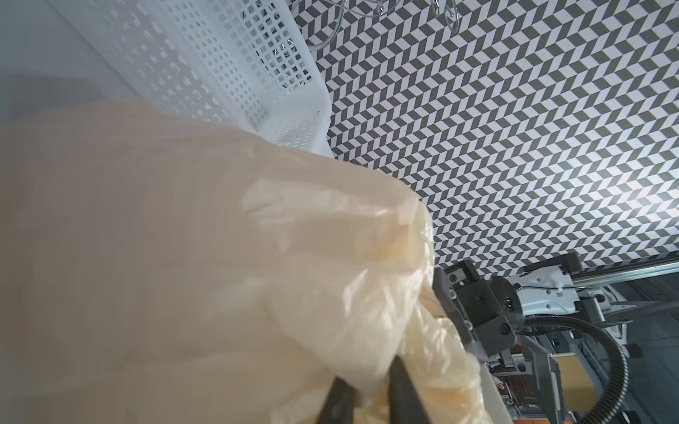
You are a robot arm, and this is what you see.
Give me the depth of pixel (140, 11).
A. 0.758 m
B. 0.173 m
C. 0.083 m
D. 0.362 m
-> B. 0.173 m
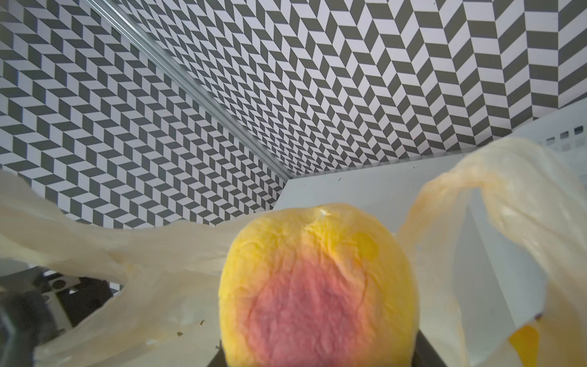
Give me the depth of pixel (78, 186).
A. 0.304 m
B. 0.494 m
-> B. 0.494 m
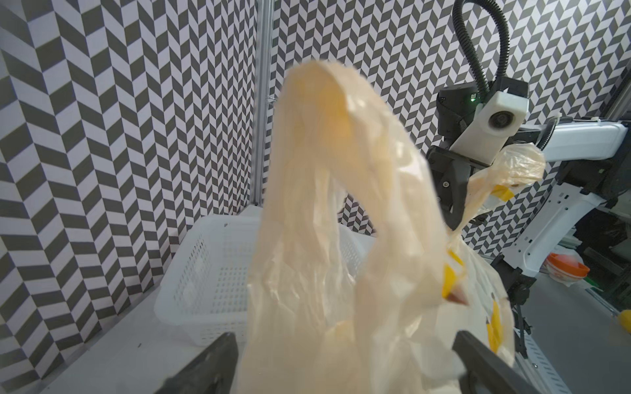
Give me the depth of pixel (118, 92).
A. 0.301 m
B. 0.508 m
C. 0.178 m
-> A. 0.301 m
